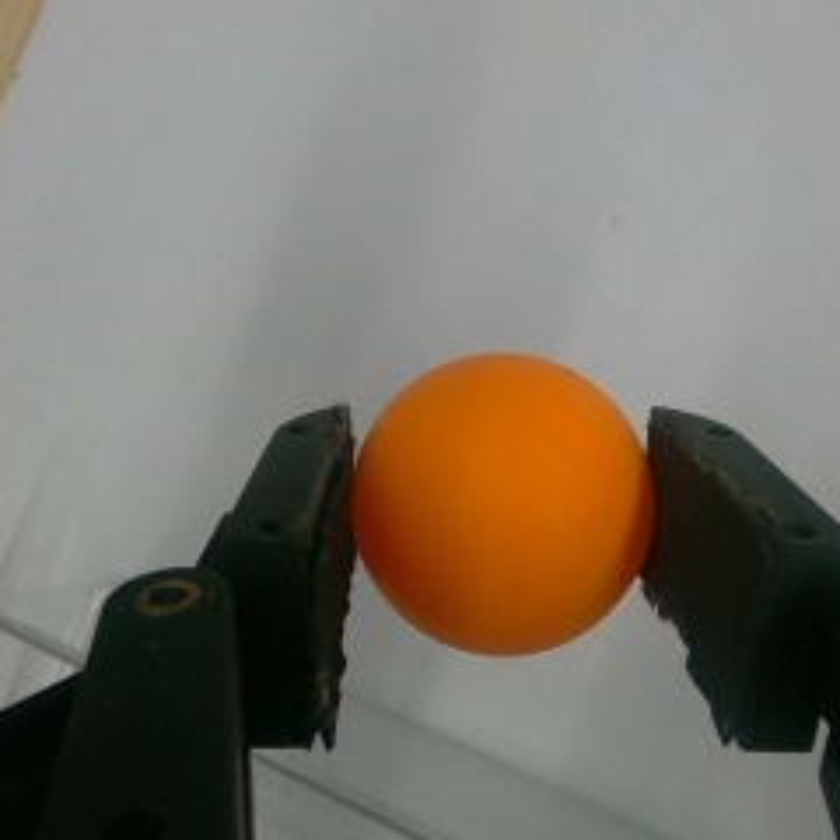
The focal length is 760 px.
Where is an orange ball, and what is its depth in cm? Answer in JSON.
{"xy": [502, 470], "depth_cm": 7.9}
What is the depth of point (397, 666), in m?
0.245
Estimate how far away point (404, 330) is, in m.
0.260
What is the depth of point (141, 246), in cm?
28.7
